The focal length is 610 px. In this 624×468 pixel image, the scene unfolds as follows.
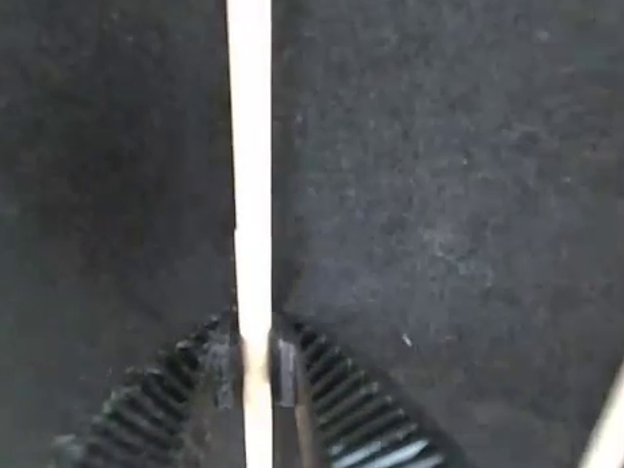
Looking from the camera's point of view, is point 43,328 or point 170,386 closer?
point 170,386

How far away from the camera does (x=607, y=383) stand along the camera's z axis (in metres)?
0.133

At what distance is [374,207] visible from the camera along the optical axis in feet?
0.373

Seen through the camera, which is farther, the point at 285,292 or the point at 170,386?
the point at 285,292

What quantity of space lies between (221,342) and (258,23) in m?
0.058

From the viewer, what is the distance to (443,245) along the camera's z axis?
11.7 cm

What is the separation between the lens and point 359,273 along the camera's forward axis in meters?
0.122

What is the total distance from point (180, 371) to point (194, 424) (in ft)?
0.039

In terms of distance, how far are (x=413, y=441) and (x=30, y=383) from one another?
9.8 centimetres

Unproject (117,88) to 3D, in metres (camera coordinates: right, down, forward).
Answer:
(-0.034, -0.025, 0.105)

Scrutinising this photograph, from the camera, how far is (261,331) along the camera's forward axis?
0.127 meters

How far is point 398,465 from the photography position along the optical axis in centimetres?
9.1

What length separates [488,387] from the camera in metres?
0.136

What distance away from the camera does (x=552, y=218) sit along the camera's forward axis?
0.112m

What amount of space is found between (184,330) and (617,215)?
0.089 meters

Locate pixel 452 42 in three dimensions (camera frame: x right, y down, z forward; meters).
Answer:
(0.022, -0.030, 0.098)

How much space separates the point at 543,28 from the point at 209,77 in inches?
2.11

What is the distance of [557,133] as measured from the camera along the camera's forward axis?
10.6 cm

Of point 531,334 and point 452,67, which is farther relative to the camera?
point 531,334

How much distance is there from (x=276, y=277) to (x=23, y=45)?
0.062 metres

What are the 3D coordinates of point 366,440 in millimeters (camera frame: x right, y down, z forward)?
(9, 32, 96)
